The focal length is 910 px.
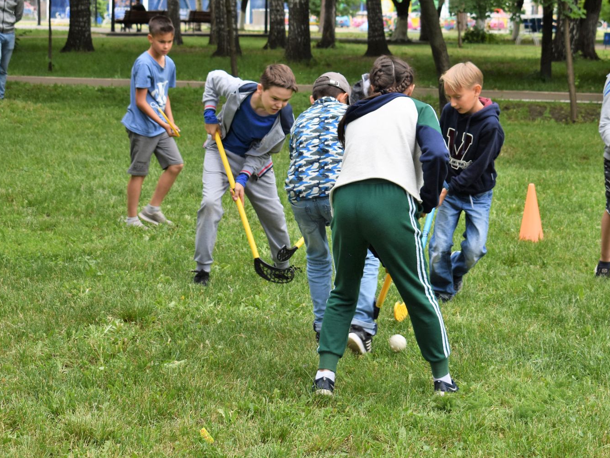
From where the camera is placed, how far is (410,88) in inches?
177

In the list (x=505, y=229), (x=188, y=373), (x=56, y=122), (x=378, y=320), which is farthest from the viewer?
(x=56, y=122)

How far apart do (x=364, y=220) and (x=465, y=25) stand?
55.9 metres

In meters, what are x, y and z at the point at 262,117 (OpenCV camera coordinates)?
(-0.28, -0.74, 6.03)

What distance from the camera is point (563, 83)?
69.7ft

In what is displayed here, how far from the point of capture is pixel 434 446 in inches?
163

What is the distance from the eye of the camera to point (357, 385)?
4757 mm

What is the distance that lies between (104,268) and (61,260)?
0.44 m

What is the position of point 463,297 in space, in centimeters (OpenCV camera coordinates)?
(113, 49, 644)

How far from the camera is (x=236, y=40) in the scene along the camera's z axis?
24.2 m

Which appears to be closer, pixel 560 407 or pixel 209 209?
pixel 560 407

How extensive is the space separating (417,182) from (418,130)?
257 mm

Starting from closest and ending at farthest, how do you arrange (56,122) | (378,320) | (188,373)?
(188,373), (378,320), (56,122)

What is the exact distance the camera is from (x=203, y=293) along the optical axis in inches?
249

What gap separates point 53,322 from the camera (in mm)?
5657

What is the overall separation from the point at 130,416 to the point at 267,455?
753 millimetres

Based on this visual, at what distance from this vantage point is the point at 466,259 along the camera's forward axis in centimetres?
612

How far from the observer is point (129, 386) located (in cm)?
469

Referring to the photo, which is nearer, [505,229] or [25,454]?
[25,454]

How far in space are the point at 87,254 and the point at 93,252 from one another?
5 centimetres

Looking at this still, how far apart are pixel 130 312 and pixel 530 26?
45.5 meters

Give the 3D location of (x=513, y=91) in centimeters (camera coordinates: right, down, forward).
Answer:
(452, -298, 1941)

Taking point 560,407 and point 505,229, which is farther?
point 505,229
